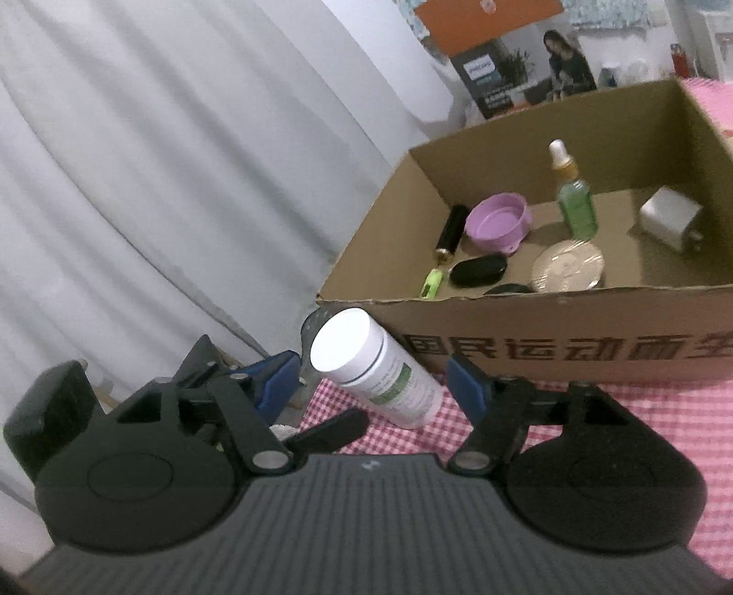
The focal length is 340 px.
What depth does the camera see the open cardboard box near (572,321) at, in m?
The depth is 0.155 metres.
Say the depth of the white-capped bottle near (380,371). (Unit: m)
It's about 0.226 metres away.
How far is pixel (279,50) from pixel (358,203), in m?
Best guess: 0.800 metres.
